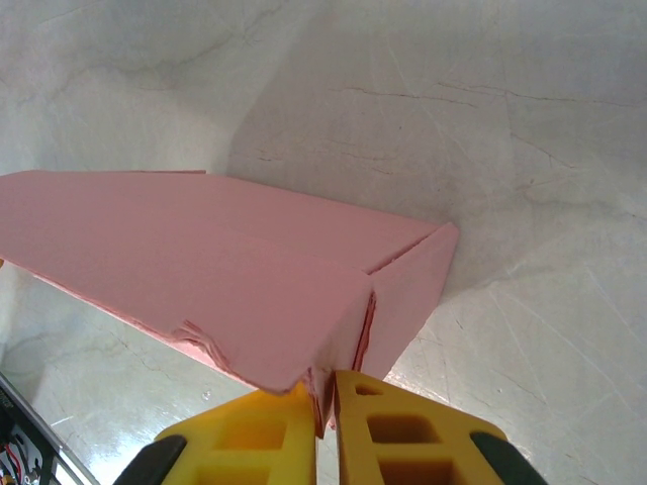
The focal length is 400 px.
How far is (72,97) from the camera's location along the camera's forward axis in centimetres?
31.8

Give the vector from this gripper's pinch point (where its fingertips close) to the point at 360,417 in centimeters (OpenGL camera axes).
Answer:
(0.6, 0.5, 2.4)

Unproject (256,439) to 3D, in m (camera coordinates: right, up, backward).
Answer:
(-0.011, -0.036, -0.073)

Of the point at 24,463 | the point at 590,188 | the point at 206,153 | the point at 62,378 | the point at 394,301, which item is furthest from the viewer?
the point at 24,463

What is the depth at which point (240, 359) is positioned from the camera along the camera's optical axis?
0.08 meters

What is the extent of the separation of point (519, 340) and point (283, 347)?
0.444 ft

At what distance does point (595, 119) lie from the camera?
0.496ft

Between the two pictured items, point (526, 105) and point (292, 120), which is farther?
point (292, 120)

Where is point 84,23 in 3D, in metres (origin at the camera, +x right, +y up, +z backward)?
(-0.179, 0.168, -0.301)

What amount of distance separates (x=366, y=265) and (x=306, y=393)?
4.1 cm

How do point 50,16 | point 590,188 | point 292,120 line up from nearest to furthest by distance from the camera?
point 590,188, point 292,120, point 50,16

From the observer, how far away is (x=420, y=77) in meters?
0.18

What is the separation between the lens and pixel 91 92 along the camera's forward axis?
305mm

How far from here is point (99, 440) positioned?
353 millimetres

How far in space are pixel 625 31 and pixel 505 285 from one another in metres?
0.10

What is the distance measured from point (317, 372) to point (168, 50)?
256 millimetres

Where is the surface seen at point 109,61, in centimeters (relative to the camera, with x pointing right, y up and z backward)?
(-15.4, 13.5, -29.0)

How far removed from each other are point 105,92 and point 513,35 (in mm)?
277

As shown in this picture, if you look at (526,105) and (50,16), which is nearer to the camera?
(526,105)

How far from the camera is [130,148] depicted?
11.34 inches

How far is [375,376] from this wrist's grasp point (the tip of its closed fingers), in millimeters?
41

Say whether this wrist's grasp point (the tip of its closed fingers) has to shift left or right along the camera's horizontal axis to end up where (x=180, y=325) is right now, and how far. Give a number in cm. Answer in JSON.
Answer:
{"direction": "left", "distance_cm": 3.1}

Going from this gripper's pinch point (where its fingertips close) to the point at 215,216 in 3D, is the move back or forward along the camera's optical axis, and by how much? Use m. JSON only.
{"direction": "forward", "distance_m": 0.040}

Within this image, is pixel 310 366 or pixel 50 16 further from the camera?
pixel 50 16

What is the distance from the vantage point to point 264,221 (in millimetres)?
137

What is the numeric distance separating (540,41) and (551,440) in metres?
0.17

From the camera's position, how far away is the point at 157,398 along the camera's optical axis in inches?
11.97
